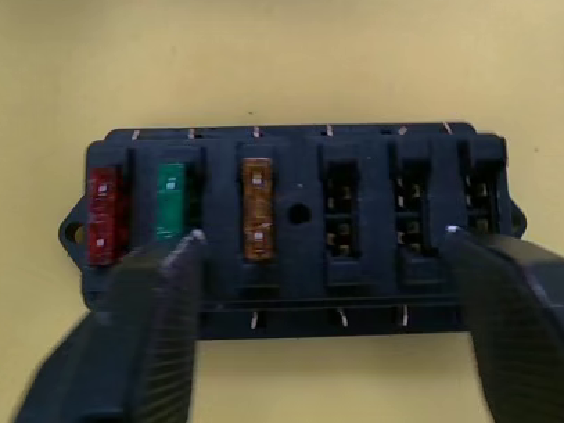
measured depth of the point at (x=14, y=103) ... 0.142 meters
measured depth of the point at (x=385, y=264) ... 0.116 meters
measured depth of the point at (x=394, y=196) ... 0.121 meters
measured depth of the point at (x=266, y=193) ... 0.115 meters
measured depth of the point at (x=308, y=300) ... 0.115 meters
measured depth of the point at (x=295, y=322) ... 0.128 meters
